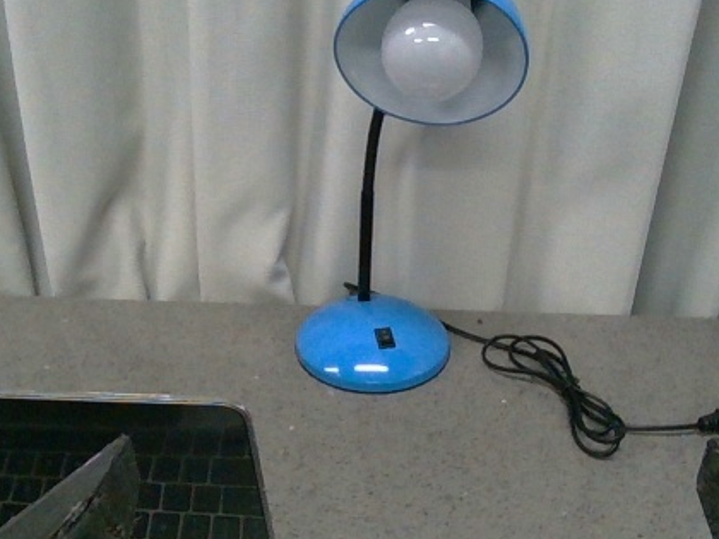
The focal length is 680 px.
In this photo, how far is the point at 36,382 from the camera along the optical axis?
0.571 meters

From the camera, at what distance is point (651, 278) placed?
0.698 meters

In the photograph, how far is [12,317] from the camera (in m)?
0.663

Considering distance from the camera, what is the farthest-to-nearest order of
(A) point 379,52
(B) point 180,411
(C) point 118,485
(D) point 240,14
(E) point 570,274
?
(E) point 570,274
(D) point 240,14
(A) point 379,52
(B) point 180,411
(C) point 118,485

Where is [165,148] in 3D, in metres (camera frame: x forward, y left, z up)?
(0.653, 0.185, 0.116)

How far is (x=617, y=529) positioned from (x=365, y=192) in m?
0.326

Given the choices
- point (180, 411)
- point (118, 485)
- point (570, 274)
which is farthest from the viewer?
point (570, 274)

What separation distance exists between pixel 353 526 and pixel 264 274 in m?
0.294

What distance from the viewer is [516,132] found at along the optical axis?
0.621m

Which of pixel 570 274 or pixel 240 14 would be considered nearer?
pixel 240 14

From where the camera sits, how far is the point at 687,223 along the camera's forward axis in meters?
0.664

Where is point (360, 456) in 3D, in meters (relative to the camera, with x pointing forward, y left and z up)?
(0.500, -0.001, -0.138)

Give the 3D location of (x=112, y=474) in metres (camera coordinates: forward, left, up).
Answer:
(0.087, 0.032, -0.027)

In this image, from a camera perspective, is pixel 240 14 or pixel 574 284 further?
pixel 574 284

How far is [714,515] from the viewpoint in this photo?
0.092 meters

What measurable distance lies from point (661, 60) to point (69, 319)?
586mm

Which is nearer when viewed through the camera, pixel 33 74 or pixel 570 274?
pixel 33 74

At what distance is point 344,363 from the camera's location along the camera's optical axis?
57.4 cm

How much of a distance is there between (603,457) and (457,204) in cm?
26.0

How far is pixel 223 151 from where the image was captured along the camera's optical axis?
0.607 meters

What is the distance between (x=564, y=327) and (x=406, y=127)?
0.809 ft

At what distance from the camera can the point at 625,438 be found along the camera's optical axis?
520mm

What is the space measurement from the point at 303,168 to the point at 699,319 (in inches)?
16.42
